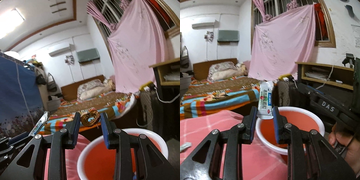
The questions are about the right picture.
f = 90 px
> Which has the lower depth value, the surface at (219, 32) or the surface at (308, 116)?
(A) the surface at (308, 116)
(B) the surface at (219, 32)
A
> How much further from the camera does the surface at (291, 120) appear to be than the orange liner at (314, 120)?
(A) 8.5 cm
(B) 26.4 cm
(C) 15.0 cm
A
> So how far away from us is the pink checked tablecloth at (202, 129) in this picture?
(A) 18.2 cm
(B) 30.4 cm
A
> What's the depth of the surface at (303, 121) in this frame?
(A) 38.8 cm
(B) 21.2 cm
A
> What's the depth of the bed at (217, 94) in this frame?
(A) 51.2 cm
(B) 82.6 cm
(C) 133.3 cm
B
